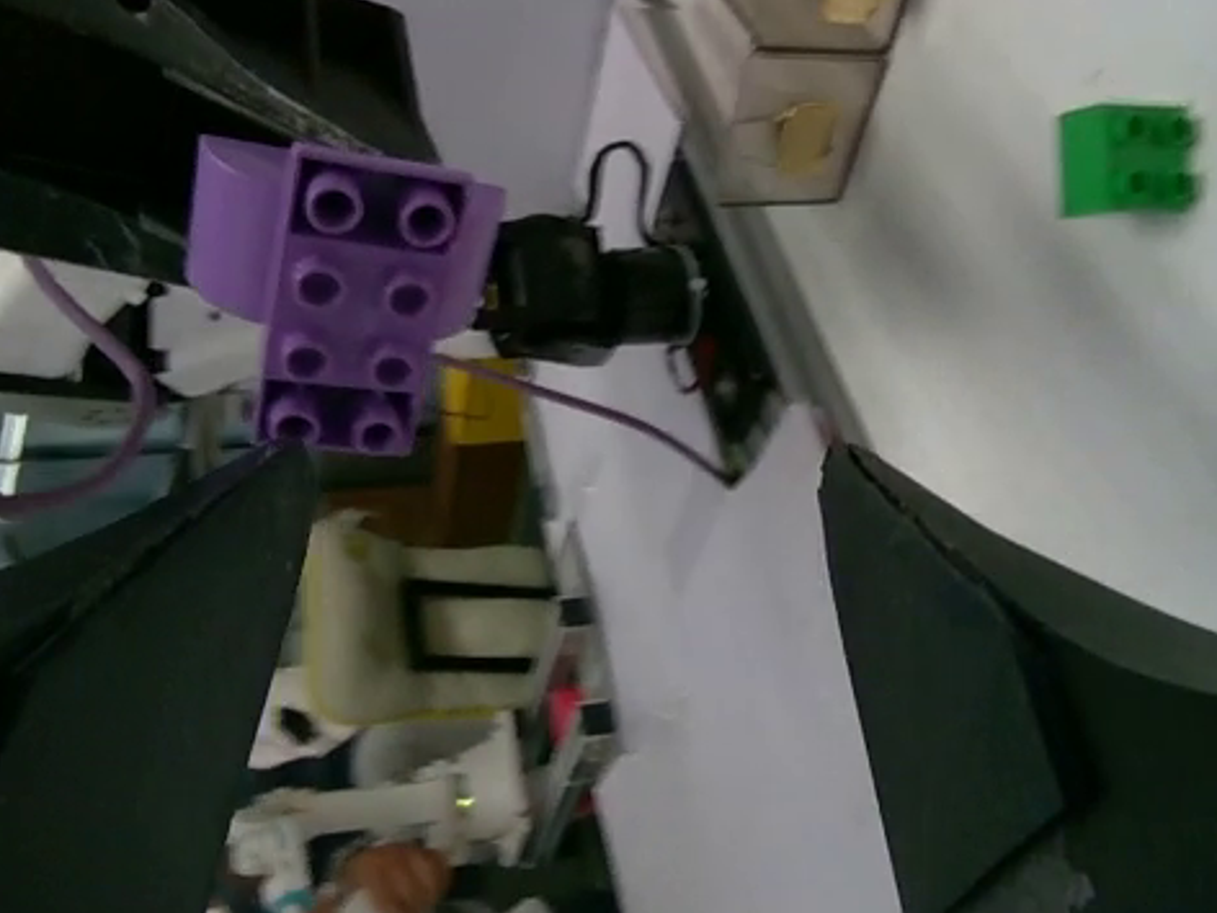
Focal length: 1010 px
- Rebuilding this photo as paper cutout layers, should the green brick at pixel (1122, 153) be placed behind the purple lego at pixel (349, 251)?
(A) no
(B) yes
- B
- If a laser dot intended for the green brick at pixel (1122, 153) fell on the purple lego at pixel (349, 251), would the dot be off to the right or left of where it should be?
(A) left
(B) right
- A
- Would the NumPy slice img[:, img.shape[1] // 2:] include the purple lego at pixel (349, 251)?
(A) yes
(B) no
- B
